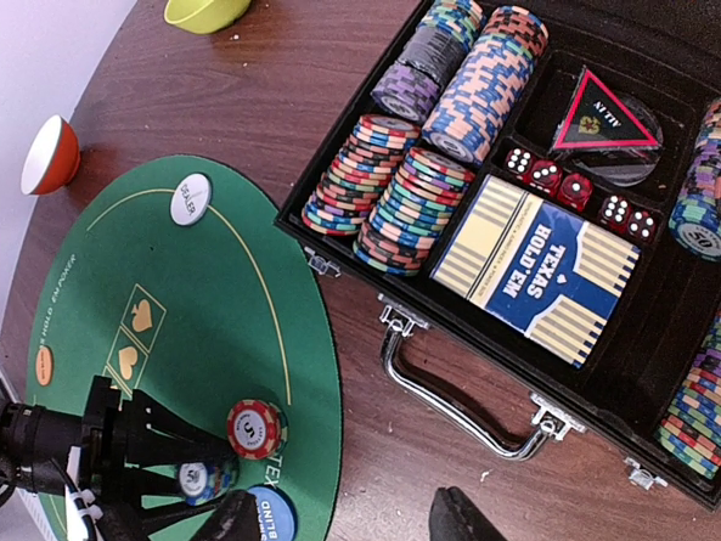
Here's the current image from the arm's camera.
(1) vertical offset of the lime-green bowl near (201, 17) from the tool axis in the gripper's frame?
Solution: 20.3 cm up
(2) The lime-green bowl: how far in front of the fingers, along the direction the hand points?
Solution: Approximately 35.8 cm
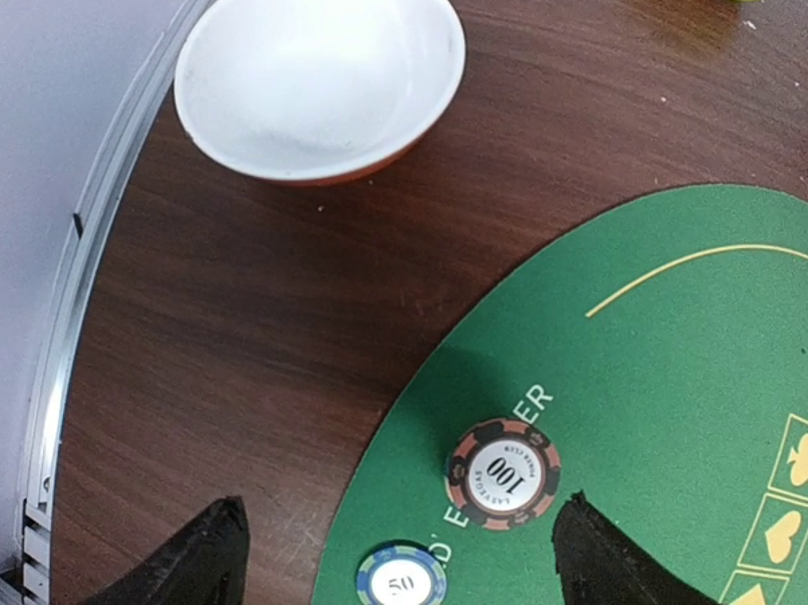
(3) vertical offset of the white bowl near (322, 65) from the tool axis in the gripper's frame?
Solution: 10.6 cm up
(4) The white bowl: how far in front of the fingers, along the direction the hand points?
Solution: Approximately 16.6 cm
